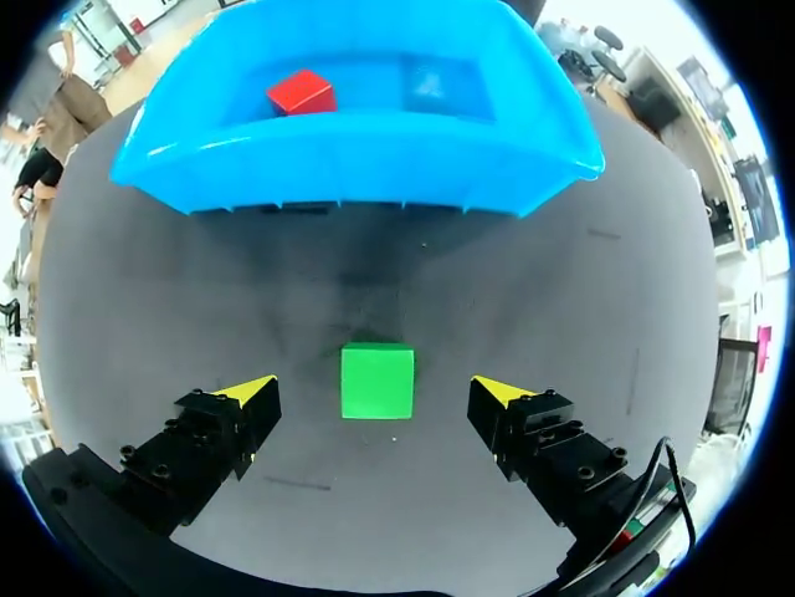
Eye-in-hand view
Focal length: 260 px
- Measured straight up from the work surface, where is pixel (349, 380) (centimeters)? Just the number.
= 2.8
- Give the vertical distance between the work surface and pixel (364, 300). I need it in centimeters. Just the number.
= 0.0
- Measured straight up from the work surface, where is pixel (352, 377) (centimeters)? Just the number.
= 2.8
